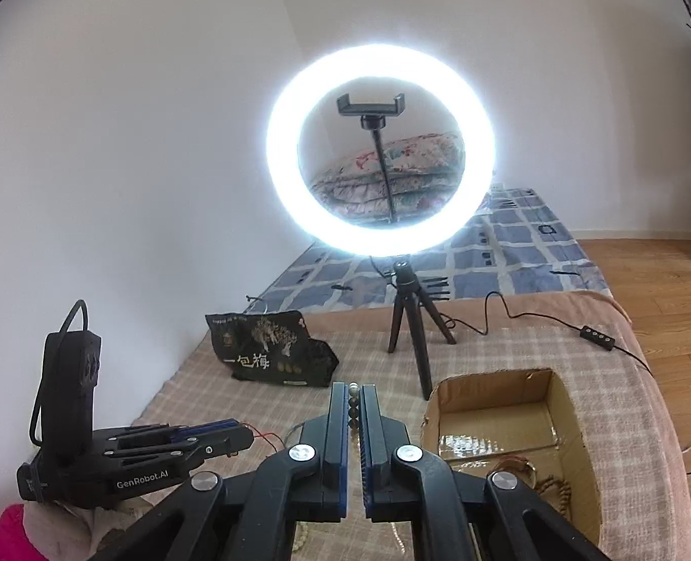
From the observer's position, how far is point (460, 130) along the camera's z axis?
29.5 centimetres

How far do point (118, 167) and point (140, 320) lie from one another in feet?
1.21

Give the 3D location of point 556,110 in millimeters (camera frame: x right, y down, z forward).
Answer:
(1032, -879, 1112)

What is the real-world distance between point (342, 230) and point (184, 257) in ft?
1.81

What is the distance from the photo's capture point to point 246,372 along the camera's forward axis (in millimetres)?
568

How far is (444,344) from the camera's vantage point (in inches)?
20.65

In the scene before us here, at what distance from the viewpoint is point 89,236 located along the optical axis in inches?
19.51

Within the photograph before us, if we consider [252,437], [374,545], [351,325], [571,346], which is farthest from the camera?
[351,325]

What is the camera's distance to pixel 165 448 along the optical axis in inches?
5.92

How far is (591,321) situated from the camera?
0.44 meters

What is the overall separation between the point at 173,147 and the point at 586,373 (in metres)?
1.04

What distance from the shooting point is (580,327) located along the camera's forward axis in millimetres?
436

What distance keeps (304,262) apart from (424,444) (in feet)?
3.10

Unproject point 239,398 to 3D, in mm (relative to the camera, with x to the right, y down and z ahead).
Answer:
(-200, 220, 534)

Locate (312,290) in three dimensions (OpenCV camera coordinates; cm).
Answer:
(-9.5, 2.8, 90.2)

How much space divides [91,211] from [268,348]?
501 mm

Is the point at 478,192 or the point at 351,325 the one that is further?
the point at 351,325

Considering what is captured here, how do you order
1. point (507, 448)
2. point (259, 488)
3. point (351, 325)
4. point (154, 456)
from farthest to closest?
point (351, 325) → point (507, 448) → point (154, 456) → point (259, 488)

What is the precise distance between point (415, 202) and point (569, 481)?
1.08 meters

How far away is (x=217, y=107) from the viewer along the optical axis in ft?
2.79

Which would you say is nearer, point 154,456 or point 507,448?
point 154,456

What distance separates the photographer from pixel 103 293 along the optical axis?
522 millimetres

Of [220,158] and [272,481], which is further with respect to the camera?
[220,158]
